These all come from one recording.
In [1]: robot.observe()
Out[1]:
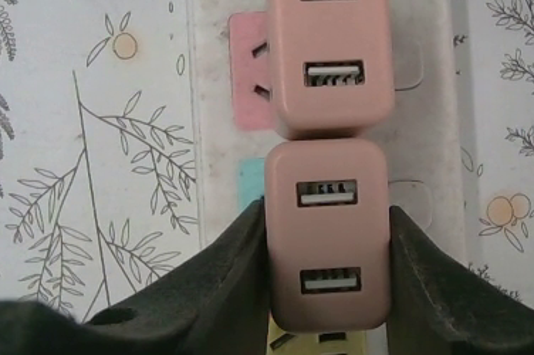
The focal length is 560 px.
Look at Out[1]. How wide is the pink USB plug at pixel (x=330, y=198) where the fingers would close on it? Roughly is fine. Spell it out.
twenty-five millimetres

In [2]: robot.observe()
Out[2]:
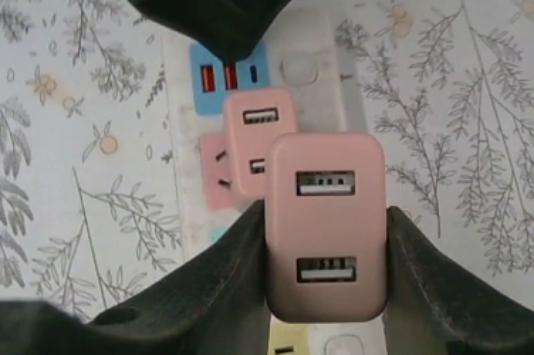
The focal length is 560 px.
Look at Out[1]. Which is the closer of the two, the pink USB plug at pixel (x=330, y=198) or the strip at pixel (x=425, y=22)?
the pink USB plug

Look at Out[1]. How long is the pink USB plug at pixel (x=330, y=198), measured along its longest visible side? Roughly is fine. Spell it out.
thirty-nine millimetres

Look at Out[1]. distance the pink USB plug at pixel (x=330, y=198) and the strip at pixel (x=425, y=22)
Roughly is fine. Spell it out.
seventy-four millimetres

